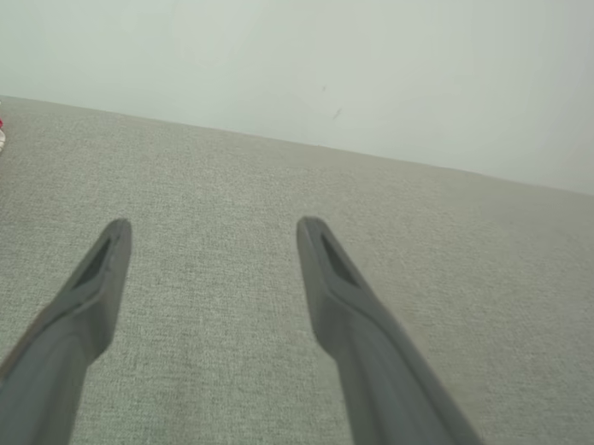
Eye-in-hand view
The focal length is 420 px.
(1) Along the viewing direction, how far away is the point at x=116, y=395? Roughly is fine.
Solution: ~0.18 meters
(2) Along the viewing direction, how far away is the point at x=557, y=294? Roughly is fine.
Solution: ~0.37 meters
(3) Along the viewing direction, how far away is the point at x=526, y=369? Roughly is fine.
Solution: ~0.29 meters
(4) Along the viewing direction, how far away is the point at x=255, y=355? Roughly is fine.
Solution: ~0.22 meters
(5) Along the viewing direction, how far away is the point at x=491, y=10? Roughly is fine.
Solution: ~0.65 meters
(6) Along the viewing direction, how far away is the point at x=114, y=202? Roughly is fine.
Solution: ~0.28 meters
